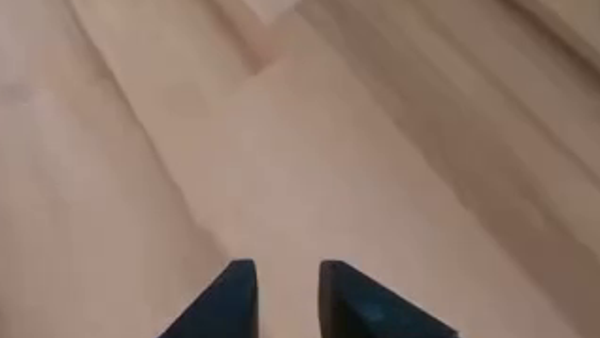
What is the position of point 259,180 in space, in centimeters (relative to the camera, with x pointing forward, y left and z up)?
(32.9, 2.2, -0.6)

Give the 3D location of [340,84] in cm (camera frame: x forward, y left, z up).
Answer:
(33.9, -2.1, 4.6)

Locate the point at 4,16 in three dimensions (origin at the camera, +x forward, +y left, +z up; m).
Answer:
(0.440, 0.220, 0.114)

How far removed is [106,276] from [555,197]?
0.228 meters

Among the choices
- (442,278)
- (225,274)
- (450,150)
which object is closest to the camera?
(225,274)

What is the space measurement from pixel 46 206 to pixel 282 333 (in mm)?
168

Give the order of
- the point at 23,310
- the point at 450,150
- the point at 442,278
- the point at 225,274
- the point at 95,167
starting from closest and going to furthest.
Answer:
the point at 225,274
the point at 442,278
the point at 450,150
the point at 23,310
the point at 95,167

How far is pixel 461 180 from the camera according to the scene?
301 millimetres

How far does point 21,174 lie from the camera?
375 mm

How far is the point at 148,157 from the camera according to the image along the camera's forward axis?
0.354m

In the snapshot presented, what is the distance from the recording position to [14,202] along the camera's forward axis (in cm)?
36.7

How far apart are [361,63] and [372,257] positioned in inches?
4.28

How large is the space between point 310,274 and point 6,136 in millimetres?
230

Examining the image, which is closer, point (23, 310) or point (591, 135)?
point (591, 135)

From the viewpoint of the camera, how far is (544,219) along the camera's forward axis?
0.284 metres

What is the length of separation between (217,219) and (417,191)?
0.339 feet

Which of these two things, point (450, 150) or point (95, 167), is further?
point (95, 167)

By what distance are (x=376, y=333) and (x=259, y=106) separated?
0.910 ft

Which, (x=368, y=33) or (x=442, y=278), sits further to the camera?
(x=368, y=33)

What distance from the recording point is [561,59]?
31.2 cm

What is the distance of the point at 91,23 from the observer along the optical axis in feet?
1.346

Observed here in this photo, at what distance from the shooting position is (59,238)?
348 millimetres

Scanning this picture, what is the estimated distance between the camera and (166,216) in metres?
0.335
